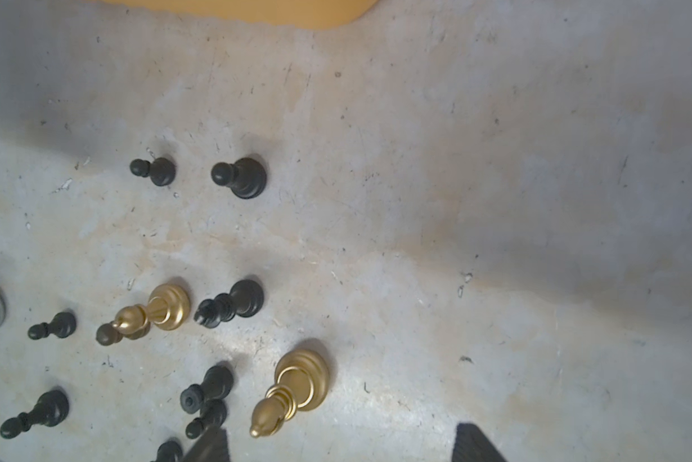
The photo places the black pawn seen at <242, 175> at a depth of 8 inches.
